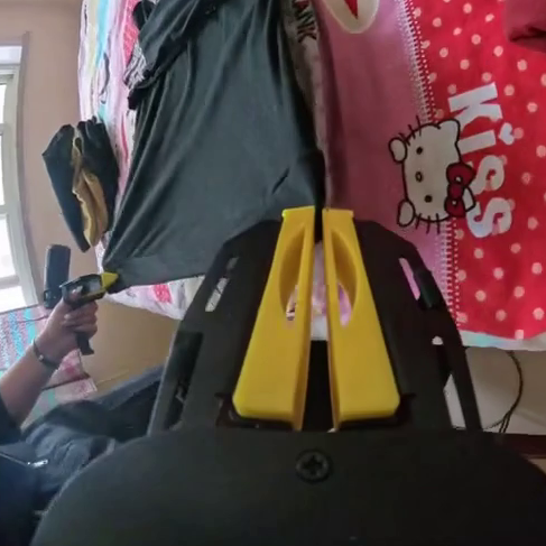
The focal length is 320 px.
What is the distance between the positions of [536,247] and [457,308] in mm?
71

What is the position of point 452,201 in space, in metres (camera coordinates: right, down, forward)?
(0.129, -0.049, 0.198)

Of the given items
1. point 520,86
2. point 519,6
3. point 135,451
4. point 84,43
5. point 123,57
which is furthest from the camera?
point 84,43

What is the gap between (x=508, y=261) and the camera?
0.570 ft

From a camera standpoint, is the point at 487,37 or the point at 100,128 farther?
the point at 100,128

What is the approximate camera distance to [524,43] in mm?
113

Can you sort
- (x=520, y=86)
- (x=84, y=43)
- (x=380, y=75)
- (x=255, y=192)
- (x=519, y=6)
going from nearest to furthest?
(x=519, y=6)
(x=520, y=86)
(x=380, y=75)
(x=255, y=192)
(x=84, y=43)

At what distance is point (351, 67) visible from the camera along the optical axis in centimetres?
23.9

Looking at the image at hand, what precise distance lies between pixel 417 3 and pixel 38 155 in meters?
1.695

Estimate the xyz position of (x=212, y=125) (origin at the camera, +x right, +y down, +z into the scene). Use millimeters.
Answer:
(-84, -191, 382)

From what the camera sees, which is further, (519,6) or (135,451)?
(519,6)

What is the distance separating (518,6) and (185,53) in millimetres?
456

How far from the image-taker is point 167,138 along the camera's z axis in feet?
1.524

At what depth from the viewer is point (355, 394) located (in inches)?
2.57

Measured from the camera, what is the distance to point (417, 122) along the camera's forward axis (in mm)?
205

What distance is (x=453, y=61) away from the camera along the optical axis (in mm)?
167

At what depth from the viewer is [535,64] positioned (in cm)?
12.5

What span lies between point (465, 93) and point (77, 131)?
0.988m

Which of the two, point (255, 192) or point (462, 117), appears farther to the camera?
point (255, 192)

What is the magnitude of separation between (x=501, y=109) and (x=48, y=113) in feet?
5.945

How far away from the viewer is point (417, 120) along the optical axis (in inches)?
8.07

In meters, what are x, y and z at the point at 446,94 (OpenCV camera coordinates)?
(0.124, -0.127, 0.179)

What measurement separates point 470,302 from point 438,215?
68 millimetres
